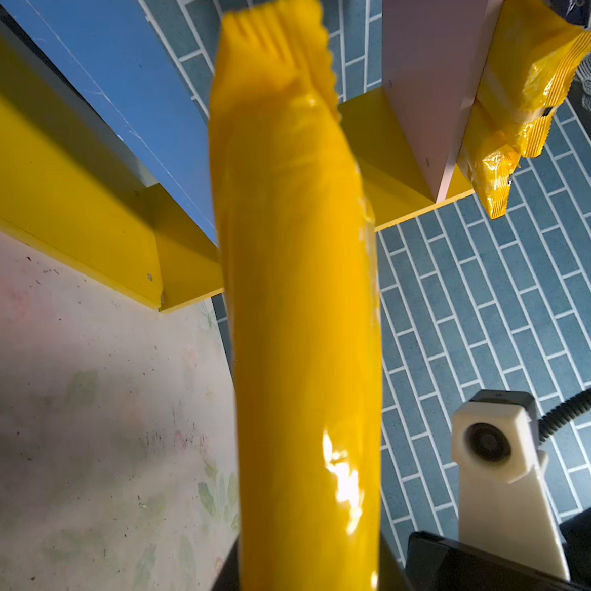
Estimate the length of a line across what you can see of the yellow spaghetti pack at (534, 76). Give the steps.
True span: about 6.3 cm
Endpoints: (489, 52), (566, 93)
Apparent span = sqrt((566 - 489)^2 + (93 - 52)^2) = 87 px
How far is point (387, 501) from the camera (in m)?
0.667
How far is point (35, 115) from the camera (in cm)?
34.2
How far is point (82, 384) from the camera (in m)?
0.311
